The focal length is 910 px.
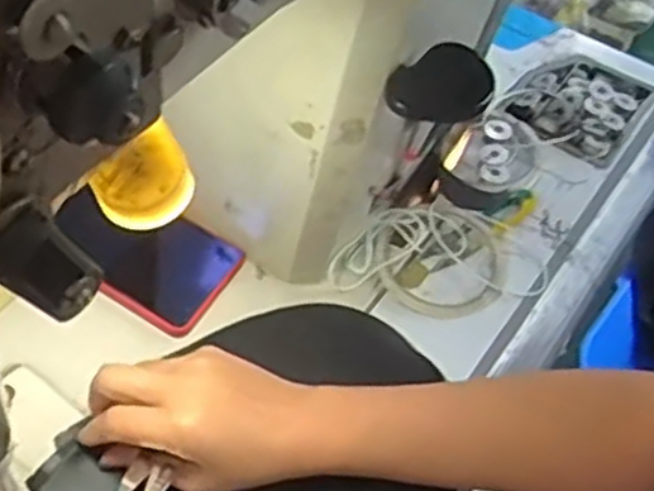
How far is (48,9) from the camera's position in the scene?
0.607 feet

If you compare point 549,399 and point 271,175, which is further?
point 271,175

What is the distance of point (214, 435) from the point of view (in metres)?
0.474

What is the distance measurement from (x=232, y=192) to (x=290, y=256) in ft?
0.192

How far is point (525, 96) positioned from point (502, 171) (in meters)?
0.096

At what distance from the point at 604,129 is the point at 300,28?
1.223ft

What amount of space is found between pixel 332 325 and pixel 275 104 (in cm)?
16.7

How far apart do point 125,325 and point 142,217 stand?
0.932ft

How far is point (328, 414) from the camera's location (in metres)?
0.499

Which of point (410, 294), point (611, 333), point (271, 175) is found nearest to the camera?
point (271, 175)

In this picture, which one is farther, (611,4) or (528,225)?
(611,4)

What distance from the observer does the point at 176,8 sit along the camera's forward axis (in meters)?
0.259

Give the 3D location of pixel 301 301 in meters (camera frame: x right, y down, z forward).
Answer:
(-0.017, 0.037, 0.601)

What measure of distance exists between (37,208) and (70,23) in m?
0.070

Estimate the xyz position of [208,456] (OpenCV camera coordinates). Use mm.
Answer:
(-62, 110, 477)

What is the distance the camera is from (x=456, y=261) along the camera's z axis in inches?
25.34

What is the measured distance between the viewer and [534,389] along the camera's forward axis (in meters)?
0.495

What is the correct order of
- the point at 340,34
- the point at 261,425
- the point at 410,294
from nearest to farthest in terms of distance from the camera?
the point at 340,34, the point at 261,425, the point at 410,294

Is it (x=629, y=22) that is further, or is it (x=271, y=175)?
(x=629, y=22)

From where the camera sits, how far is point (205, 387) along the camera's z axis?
0.480 meters

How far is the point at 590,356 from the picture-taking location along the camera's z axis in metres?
1.273

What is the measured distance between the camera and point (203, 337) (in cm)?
57.7

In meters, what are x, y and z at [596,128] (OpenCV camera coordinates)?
(0.214, -0.093, 0.730)
